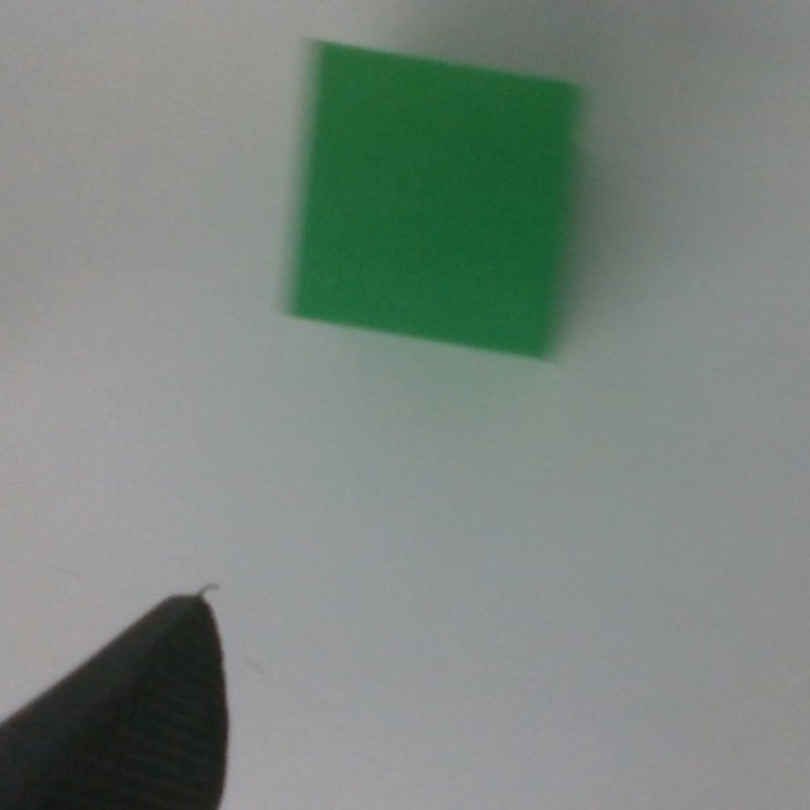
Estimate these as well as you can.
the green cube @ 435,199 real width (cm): 5.0
